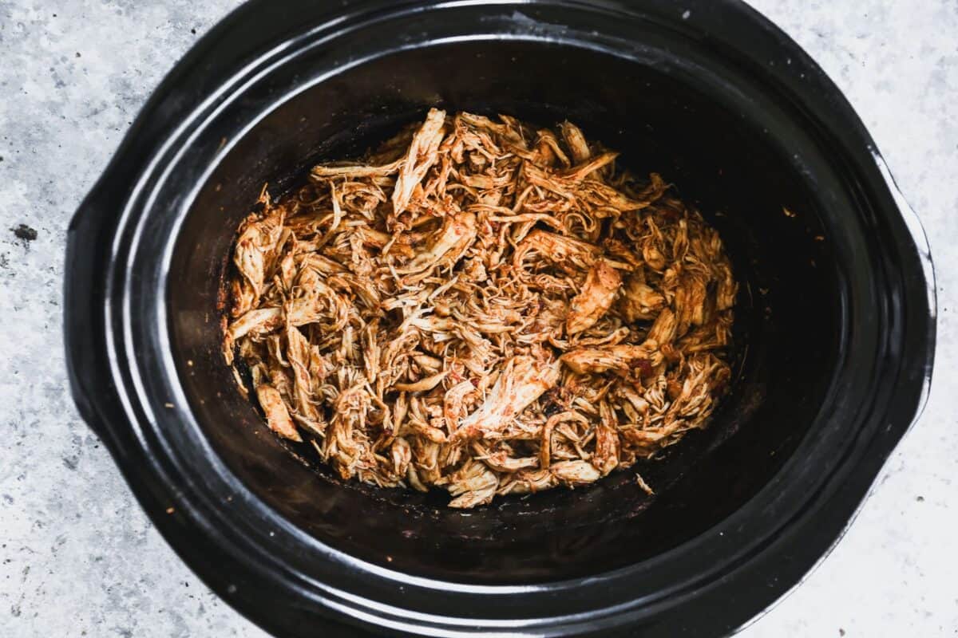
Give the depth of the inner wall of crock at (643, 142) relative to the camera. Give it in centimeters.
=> Approx. 47.8 cm.
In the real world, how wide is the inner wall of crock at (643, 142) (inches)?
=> Approx. 10.7 in.
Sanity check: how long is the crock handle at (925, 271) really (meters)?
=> Approx. 0.105 m.
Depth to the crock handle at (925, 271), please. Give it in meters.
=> Approx. 0.420 m.
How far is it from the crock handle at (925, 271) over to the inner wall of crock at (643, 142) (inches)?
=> Approx. 5.1 in.
